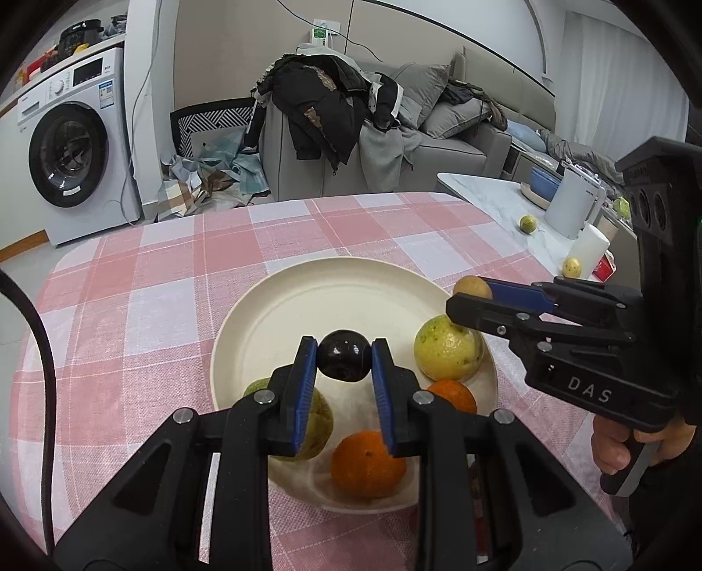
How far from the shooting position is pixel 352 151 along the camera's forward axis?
3.161 feet

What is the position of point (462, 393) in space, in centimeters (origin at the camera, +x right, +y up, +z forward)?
(7.1, -7.1, 14.0)

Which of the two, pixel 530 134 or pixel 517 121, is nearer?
pixel 530 134

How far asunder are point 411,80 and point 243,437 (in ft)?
5.017

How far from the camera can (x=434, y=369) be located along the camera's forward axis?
0.157 m

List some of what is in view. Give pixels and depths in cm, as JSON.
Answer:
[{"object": "yellow-green fruit", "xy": [445, 354], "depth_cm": 15.3}, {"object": "dark plum", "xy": [343, 361], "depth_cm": 10.9}, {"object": "brown fruit", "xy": [472, 288], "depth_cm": 14.2}, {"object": "pink checked cloth", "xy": [154, 308], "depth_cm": 19.3}, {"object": "white side table", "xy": [505, 207], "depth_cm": 69.0}, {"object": "green fruit", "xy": [318, 422], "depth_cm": 11.5}]

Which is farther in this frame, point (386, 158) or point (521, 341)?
point (386, 158)

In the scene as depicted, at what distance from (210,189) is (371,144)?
0.737 metres

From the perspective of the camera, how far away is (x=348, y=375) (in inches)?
4.39

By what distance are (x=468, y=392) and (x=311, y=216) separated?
0.850ft

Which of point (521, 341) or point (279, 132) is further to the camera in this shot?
point (279, 132)

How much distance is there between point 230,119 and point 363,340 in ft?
5.283

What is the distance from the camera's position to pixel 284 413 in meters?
0.071

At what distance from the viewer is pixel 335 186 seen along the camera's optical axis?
103.6cm

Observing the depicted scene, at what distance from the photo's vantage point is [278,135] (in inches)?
34.28

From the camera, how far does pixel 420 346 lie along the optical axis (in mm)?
168

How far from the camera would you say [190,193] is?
3.044 ft

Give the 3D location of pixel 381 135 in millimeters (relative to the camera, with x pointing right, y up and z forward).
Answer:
(150, 549, 960)
